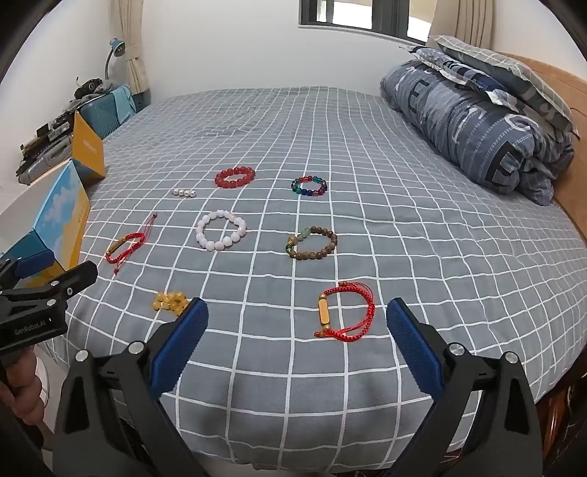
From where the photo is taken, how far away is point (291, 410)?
146 millimetres

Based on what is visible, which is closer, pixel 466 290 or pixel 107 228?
pixel 466 290

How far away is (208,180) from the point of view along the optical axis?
0.405 metres

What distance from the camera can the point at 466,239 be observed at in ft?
0.974

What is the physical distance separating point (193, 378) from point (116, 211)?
1.156 ft

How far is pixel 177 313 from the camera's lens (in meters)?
0.204

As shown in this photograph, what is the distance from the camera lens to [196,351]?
0.176 meters

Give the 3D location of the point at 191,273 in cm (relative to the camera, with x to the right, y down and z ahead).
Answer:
(-12.8, 4.1, 24.3)

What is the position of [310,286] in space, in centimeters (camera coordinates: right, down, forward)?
(1.1, 5.2, 24.2)

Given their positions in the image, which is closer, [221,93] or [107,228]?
[107,228]

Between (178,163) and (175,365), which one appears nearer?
(175,365)

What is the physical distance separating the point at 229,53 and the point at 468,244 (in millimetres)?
1348

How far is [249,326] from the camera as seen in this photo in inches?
7.99

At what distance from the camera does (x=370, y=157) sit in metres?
0.517

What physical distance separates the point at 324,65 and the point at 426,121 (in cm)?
66.1

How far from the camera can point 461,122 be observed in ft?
1.480

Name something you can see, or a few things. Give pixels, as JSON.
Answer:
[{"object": "open box", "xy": [62, 220]}]

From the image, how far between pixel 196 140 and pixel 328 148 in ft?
1.341
